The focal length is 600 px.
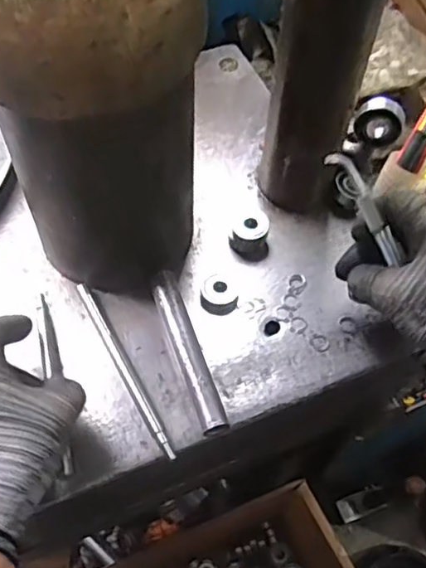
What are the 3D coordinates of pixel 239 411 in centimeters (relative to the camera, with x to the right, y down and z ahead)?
(1.9, 9.6, 44.2)

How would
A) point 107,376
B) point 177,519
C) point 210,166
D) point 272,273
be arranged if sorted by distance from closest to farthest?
point 107,376 < point 272,273 < point 210,166 < point 177,519

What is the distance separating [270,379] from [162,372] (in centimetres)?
8.4

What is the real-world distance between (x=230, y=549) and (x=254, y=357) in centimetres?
41.1

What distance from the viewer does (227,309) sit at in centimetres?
49.4

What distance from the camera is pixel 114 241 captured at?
17.76 inches

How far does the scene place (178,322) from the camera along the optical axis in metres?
0.467

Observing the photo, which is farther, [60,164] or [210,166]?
[210,166]

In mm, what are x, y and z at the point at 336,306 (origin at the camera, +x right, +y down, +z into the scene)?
(99, 21, 498)

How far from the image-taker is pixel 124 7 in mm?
303

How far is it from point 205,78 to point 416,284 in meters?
0.350

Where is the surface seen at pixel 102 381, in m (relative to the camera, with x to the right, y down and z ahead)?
(-0.085, 0.076, 0.452)

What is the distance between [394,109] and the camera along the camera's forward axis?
52.8 centimetres

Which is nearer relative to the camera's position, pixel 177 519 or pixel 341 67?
pixel 341 67

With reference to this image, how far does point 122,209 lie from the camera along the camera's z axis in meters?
0.427

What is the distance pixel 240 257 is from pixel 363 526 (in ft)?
1.676

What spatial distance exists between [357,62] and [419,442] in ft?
1.817

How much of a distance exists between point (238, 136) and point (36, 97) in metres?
0.302

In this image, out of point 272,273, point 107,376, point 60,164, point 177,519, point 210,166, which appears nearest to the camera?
point 60,164

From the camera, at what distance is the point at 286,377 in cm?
46.4

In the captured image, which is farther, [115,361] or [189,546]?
[189,546]

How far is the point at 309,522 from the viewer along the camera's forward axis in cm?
64.1

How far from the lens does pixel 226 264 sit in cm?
52.1
